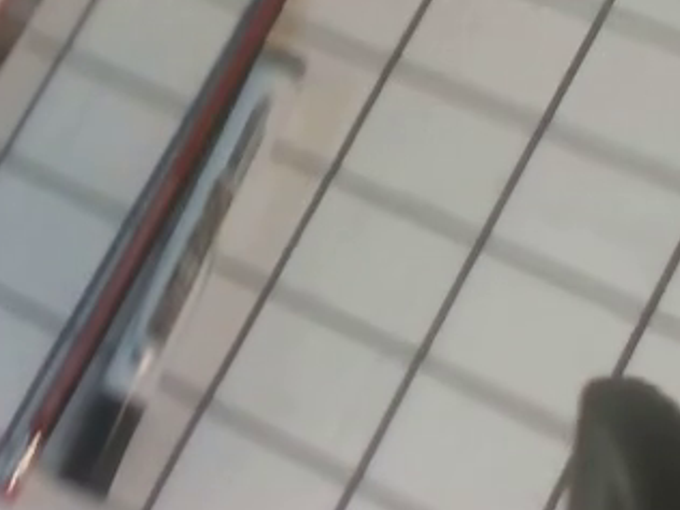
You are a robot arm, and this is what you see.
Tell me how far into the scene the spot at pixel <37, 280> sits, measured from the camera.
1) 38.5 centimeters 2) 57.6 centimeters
1
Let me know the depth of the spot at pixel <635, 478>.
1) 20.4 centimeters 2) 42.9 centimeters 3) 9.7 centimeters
3
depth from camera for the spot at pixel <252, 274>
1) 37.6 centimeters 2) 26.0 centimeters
1
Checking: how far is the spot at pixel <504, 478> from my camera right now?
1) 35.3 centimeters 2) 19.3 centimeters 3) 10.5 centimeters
1
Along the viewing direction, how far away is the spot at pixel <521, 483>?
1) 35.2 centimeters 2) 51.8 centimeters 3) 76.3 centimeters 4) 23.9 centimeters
1
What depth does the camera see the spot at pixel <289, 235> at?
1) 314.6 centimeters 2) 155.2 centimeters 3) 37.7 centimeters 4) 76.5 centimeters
3
